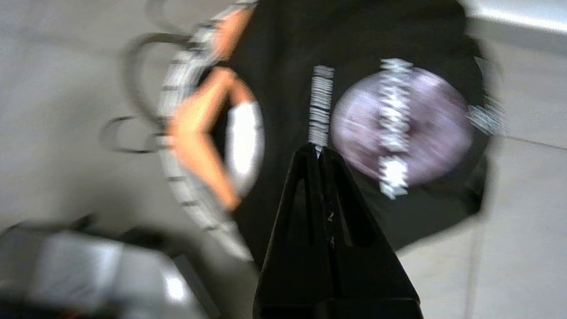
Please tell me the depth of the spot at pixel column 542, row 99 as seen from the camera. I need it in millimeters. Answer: That's 695 millimeters.
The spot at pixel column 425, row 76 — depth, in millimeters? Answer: Looks like 316 millimeters.
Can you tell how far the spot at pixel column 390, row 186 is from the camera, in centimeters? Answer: About 29.7 centimeters.
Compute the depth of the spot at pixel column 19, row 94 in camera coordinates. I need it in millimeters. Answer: Maybe 767 millimeters.
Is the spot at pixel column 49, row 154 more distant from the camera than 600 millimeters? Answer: yes
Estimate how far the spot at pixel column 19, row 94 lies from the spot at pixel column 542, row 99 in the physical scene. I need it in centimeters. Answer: 124.7 centimeters
